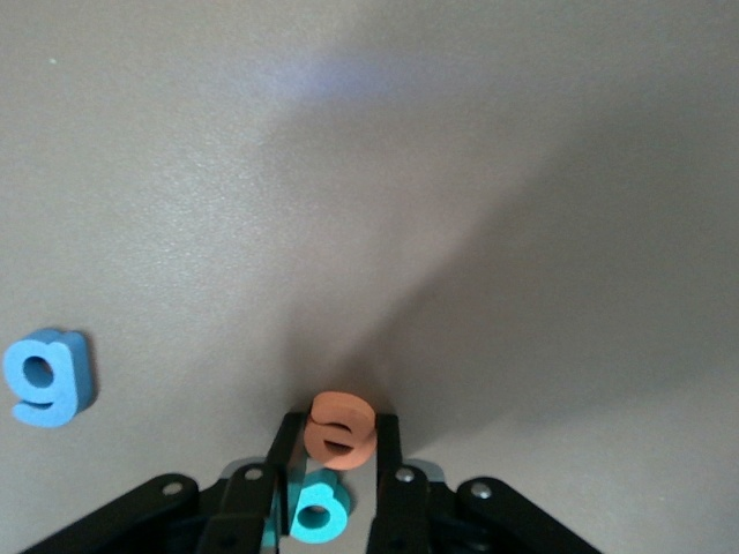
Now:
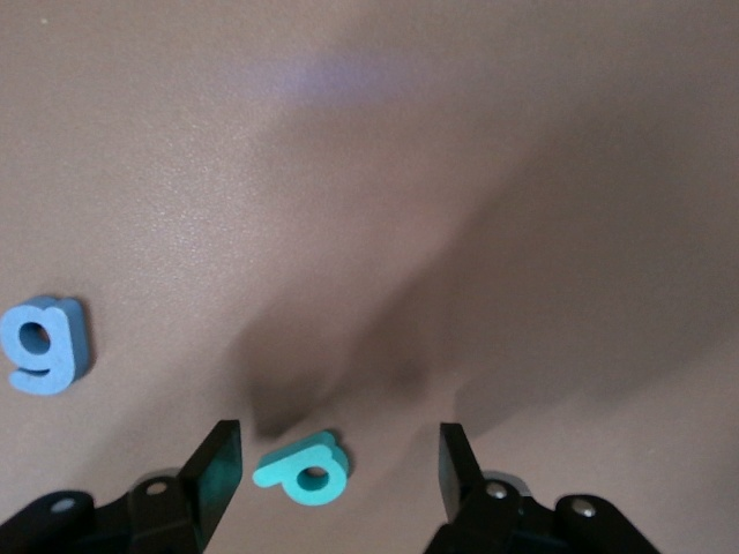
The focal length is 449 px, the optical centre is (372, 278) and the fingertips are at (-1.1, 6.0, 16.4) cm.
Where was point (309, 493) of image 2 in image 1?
[310, 531]
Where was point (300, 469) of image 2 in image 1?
[302, 507]
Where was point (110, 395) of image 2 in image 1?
[112, 426]
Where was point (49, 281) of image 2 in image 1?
[53, 314]
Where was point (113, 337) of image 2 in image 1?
[117, 370]
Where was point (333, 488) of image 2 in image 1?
[334, 526]
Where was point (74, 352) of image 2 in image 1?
[77, 386]
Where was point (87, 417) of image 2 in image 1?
[89, 448]
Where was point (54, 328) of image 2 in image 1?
[58, 362]
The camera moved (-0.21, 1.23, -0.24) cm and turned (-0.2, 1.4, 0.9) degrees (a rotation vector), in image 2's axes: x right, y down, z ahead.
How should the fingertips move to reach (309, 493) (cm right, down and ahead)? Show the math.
In image 1: (310, 531)
Lens distortion: small
Corrected for the turn = (310, 531) rotated by (0.2, -1.4, -0.9) degrees = (303, 531)
Parallax in y = 531 - 493 = 38 px
Pixels from centre = 531 - 278 = 253 px
Depth = (focal length · move down - pixels from centre · move ahead) / parallax = (449 · 1.23 - 253 · (-0.24)) / 38 = (552.27 - (-60.72)) / 38 = 612.99 / 38 = 16.1 cm
Right of the camera = (x - centre x) · depth / focal length = (309 - 372) · 16.1 / 449 = -2.3 cm
Down from the camera = (y - centre y) · depth / focal length = (493 - 278) · 16.1 / 449 = 7.7 cm
From the fingertips = (right, down, depth) - fingertips = (-2.3, 7.7, 16.1) - (-1.1, 6.0, 16.4) = (-1.2, 1.7, -0.3) cm
Is that point where the fingertips would close? maybe
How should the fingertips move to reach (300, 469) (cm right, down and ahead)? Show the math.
In image 1: (302, 507)
Lens distortion: small
Corrected for the turn = (302, 507) rotated by (0.2, -1.4, -0.9) degrees = (294, 507)
Parallax in y = 507 - 469 = 38 px
Pixels from centre = 507 - 278 = 229 px
Depth = (focal length · move down - pixels from centre · move ahead) / parallax = (449 · 1.23 - 229 · (-0.24)) / 38 = (552.27 - (-54.96)) / 38 = 607.23 / 38 = 16.0 cm
Right of the camera = (x - centre x) · depth / focal length = (300 - 372) · 16.0 / 449 = -2.6 cm
Down from the camera = (y - centre y) · depth / focal length = (469 - 278) · 16.0 / 449 = 6.8 cm
From the fingertips = (right, down, depth) - fingertips = (-2.6, 6.8, 16.0) - (-1.1, 6.0, 16.4) = (-1.5, 0.8, -0.4) cm
Is that point where the fingertips would close? yes
